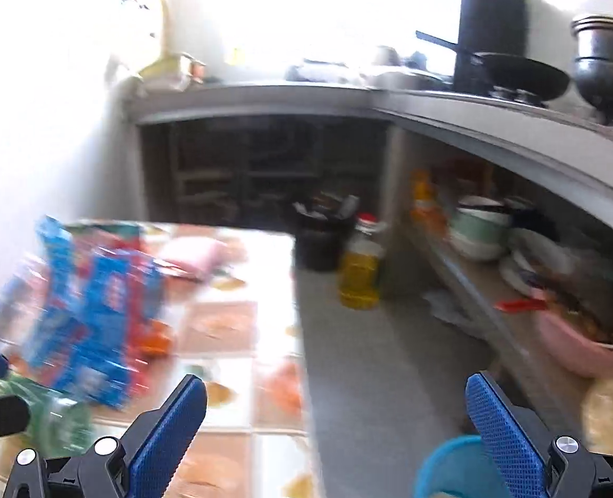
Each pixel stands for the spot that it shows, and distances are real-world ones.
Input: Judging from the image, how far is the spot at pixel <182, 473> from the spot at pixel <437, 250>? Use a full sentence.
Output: A straight line from the spot at pixel <182, 473> to the spot at pixel <437, 250> would be 0.801 m long.
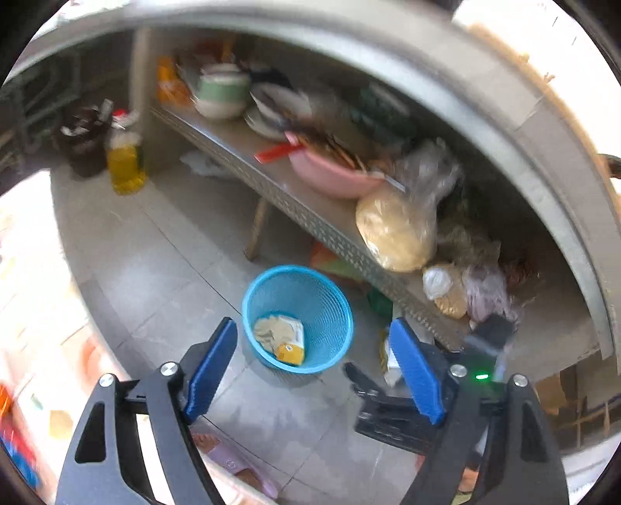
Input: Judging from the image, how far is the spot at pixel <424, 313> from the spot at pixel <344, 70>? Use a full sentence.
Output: A straight line from the spot at pixel <424, 313> to the spot at pixel <344, 70> would be 0.775 m long.
